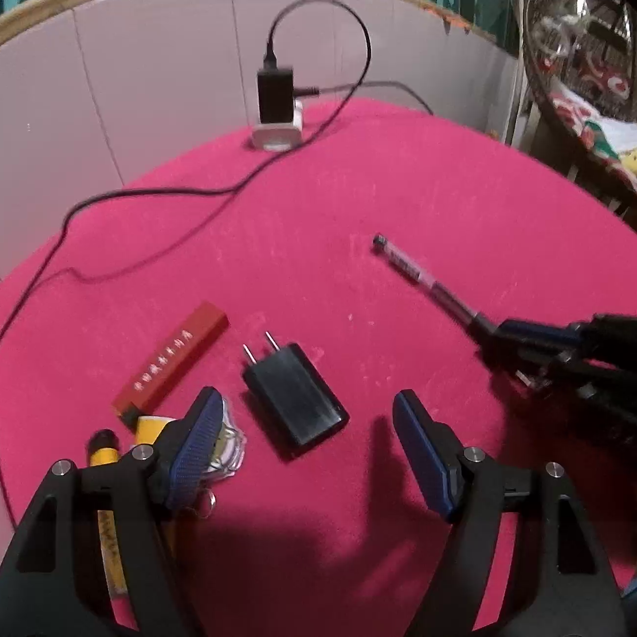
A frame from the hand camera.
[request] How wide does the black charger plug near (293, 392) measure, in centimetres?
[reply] 2.7 cm
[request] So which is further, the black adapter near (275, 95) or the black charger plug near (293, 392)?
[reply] The black adapter
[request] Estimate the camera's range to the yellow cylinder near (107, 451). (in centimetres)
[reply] 10.9 cm
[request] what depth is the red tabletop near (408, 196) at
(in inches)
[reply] 9.4 in
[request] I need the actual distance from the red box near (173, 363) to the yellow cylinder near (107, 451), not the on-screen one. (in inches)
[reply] 2.2 in
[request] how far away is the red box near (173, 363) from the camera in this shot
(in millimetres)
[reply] 141 mm
